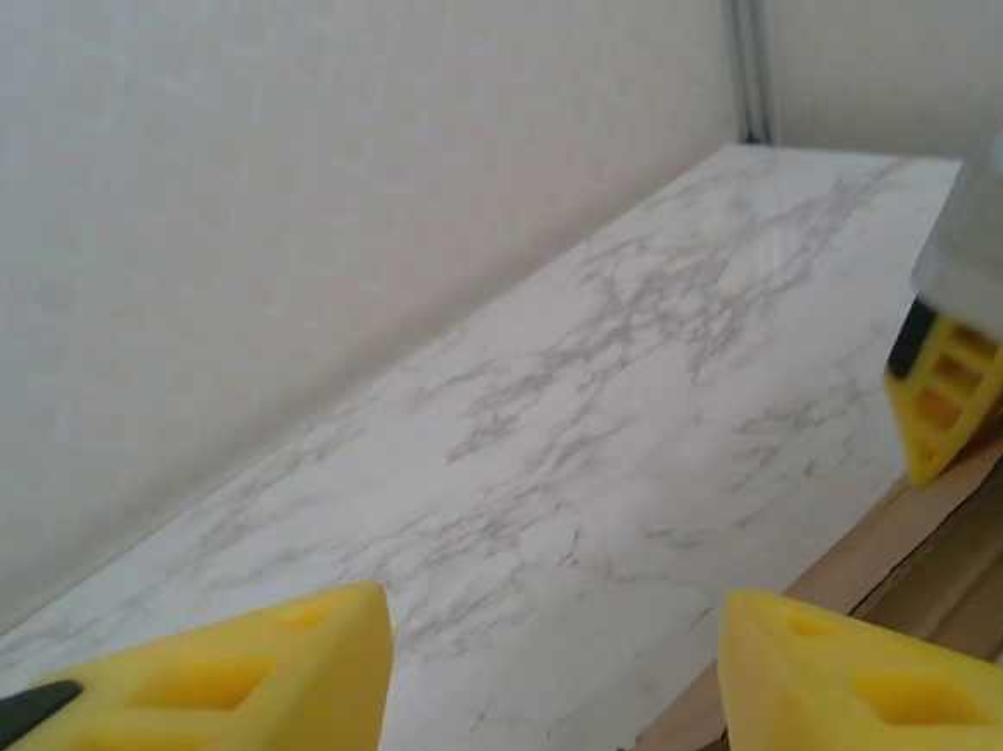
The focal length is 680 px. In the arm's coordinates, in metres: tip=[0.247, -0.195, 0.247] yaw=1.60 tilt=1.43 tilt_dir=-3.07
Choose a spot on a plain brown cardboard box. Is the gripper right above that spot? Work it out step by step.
Plain brown cardboard box: pixel (953, 561)
Spot straight below the gripper: below the picture
Error right in the picture ≈ 0.075 m
Error up in the picture ≈ 0.046 m
Picture right, in the arm's axes = (cos(yaw), sin(yaw)) = (cos(1.60), sin(1.60)) = (-0.029, 1.000)
Picture up, in the arm's axes = (-sin(yaw), cos(yaw)) = (-1.000, -0.029)
Move = error right × picture right + error up × picture up = 0.075 × (-0.029, 1.000) + 0.046 × (-1.000, -0.029) = (-0.048, 0.074) m
Goal = tip + move = (0.247, -0.195) + (-0.048, 0.074) = (0.199, -0.121) m
Length of the move = √((-0.048)² + 0.074²) = 0.088 m
Lined up (within 0.02 m)? 0.088 ≥ 0.02, so no
